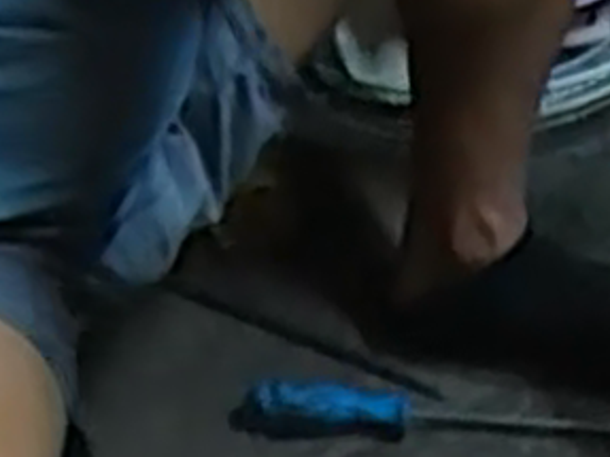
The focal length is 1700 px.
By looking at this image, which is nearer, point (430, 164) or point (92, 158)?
point (92, 158)

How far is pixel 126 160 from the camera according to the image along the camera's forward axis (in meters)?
0.86

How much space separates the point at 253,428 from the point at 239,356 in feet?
0.30

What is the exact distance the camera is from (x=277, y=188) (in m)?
1.35

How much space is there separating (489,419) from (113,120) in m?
0.43

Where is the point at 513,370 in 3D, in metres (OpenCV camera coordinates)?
(0.146, 0.099, 1.184)

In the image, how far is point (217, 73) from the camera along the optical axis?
989mm

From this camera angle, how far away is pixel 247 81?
1.01m

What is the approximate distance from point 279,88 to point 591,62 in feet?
1.57

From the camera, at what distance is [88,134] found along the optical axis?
0.85 meters

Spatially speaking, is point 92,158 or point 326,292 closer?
point 92,158

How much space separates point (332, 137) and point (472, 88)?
313 millimetres

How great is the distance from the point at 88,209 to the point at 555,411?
1.419 ft

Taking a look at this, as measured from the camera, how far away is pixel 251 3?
973 mm

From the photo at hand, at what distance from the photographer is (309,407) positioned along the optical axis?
1.16m

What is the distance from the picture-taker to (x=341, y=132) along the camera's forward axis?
4.443ft

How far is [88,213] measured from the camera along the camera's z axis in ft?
2.86

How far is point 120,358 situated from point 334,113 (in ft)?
0.85

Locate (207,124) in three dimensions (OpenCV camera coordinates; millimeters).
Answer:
(-59, -63, 1026)

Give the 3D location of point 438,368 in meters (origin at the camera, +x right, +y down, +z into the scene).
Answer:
(0.095, 0.099, 1.197)
